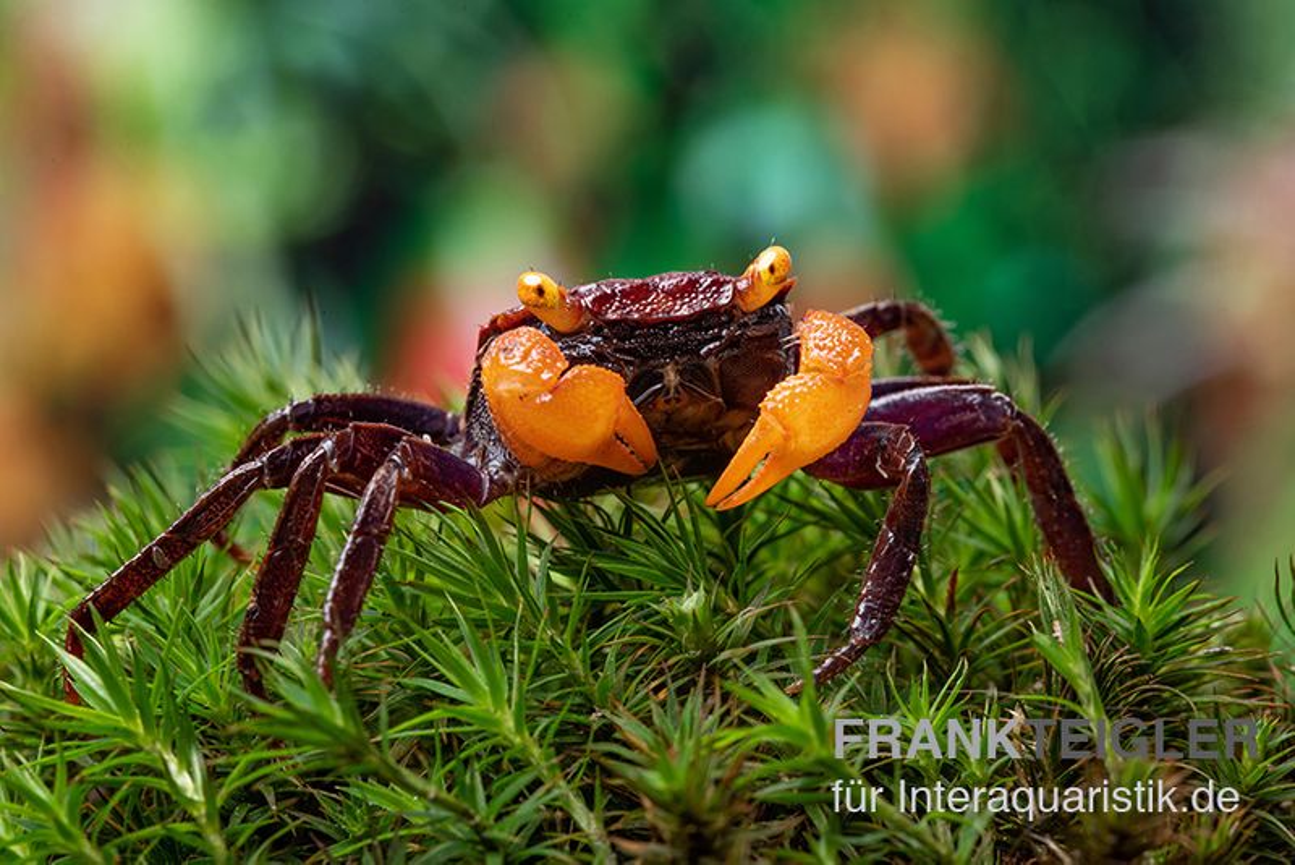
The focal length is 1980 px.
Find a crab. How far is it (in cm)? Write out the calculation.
Pixel: (615, 433)
Endpoints: (73, 611), (1028, 417)
Size in pixels = √((1028 - 73)² + (611 - 417)²) = 975 px
Actual size ≈ 5.2 cm
Distance from the camera = focal length × actual size / size in pixels = 1980 × 5.2 / 975 = 10.6 cm
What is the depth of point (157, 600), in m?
0.102
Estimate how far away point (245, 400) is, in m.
0.134
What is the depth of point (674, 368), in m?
0.107
